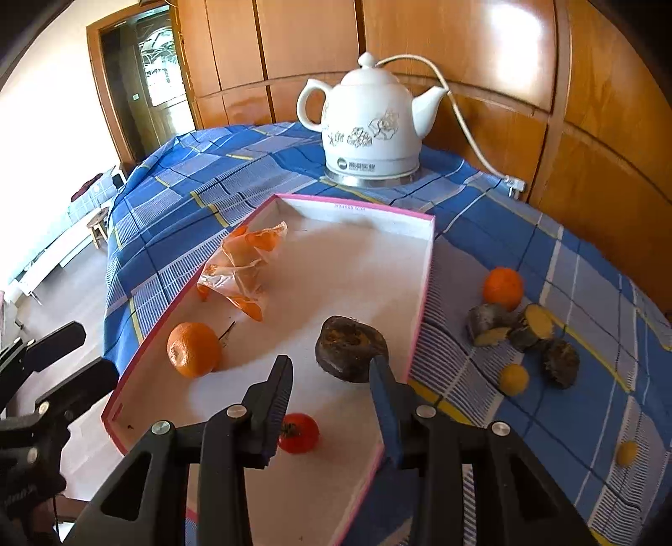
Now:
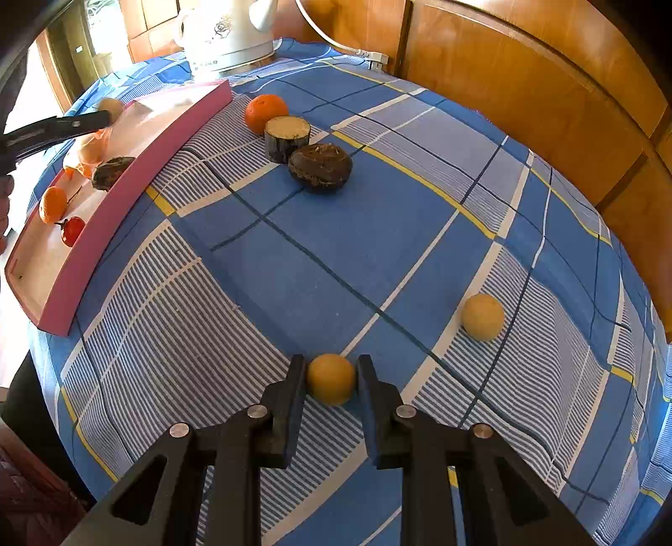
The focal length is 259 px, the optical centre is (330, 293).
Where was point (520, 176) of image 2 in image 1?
[633, 320]
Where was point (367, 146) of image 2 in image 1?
[567, 326]
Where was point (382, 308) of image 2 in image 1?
[591, 466]
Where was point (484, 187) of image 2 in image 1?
[623, 348]
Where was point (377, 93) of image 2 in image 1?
[541, 242]
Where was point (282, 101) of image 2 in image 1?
[520, 280]
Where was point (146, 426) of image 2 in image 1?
out of view
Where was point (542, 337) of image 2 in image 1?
out of view
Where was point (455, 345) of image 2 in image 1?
[613, 473]
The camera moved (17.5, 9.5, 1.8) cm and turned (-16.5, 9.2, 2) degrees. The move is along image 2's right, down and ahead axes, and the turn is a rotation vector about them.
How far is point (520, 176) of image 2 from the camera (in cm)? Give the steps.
Same point in image 1: (633, 320)
Lens distortion: too large to triangulate
Estimated depth ≈ 19.9 cm
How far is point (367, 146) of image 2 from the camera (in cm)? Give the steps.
Same point in image 1: (567, 326)
Lens distortion: too large to triangulate
Estimated depth ≈ 19.4 cm
